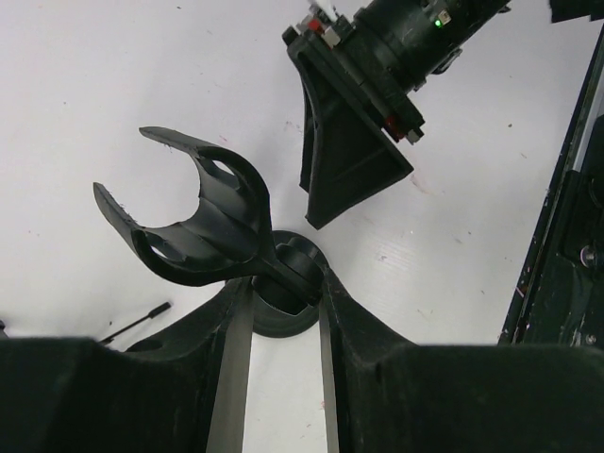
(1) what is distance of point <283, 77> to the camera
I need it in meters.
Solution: 0.445 meters
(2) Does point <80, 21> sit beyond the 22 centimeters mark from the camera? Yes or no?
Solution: yes
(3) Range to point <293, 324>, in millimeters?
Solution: 399 millimeters
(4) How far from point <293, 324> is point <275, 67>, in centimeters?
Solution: 30.3 centimeters
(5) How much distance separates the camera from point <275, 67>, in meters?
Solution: 0.446 meters
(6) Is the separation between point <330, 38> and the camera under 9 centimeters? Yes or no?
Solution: no
